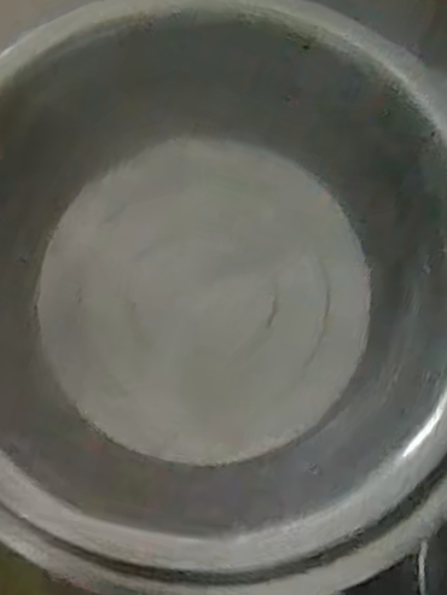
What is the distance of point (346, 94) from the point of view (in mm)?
670

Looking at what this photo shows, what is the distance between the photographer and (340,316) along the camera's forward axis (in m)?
0.73

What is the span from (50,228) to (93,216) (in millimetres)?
47

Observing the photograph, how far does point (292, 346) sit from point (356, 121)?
23.4 cm

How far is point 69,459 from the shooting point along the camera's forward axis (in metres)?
0.65

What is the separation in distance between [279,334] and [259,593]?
27.1 centimetres

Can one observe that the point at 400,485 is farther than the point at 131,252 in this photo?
No

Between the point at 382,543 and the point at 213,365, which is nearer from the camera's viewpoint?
the point at 382,543

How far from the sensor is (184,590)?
0.57 metres

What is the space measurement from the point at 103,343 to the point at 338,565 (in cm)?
32.5

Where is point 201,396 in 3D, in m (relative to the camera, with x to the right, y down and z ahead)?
(-0.024, 0.103, 0.750)

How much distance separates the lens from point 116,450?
2.230ft

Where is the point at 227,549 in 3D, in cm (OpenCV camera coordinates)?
(0.3, 18.9, 54.4)

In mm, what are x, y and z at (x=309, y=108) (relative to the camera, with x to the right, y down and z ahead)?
(82, -182, 690)

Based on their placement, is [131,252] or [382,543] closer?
[382,543]

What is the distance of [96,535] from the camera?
54.6cm

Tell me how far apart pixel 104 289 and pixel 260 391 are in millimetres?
194

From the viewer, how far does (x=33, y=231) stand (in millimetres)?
711

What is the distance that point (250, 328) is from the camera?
0.76 metres

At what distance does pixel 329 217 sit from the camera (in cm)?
73.2

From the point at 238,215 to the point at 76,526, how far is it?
0.35m
